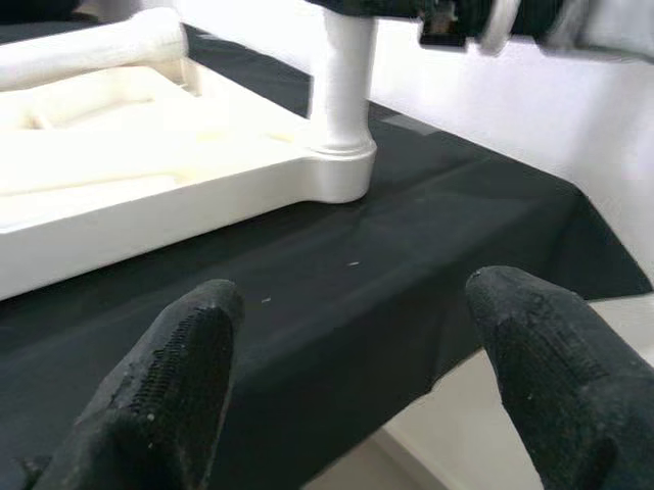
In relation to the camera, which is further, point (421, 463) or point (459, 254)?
point (421, 463)

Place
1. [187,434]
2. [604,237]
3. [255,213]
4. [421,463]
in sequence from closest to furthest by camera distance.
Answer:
[187,434] < [255,213] < [604,237] < [421,463]

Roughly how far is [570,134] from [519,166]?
5.4 cm

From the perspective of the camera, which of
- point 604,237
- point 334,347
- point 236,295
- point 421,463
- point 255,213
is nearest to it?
point 236,295

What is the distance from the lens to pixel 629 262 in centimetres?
39.1

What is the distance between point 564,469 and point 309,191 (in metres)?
0.28

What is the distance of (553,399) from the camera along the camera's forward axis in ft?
0.22

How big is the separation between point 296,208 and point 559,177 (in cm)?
28.5

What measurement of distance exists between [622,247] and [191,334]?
434mm

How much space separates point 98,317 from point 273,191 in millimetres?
139

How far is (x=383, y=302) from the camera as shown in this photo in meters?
0.25

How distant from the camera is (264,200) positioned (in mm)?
300

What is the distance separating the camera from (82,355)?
0.653 ft

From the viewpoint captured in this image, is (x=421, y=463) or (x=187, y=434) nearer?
(x=187, y=434)

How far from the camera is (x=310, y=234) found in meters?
0.30

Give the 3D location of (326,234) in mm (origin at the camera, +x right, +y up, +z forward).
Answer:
(-3, 7, 300)

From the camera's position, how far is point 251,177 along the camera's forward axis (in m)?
0.28

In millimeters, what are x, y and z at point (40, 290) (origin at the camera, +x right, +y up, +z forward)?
(-160, -25, 230)

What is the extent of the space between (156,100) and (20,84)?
0.11 meters

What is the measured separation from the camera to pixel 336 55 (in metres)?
0.28

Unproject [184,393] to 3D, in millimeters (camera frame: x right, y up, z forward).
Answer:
(-23, -24, 66)

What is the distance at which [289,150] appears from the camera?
1.033 ft

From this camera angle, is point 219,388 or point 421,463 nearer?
point 219,388
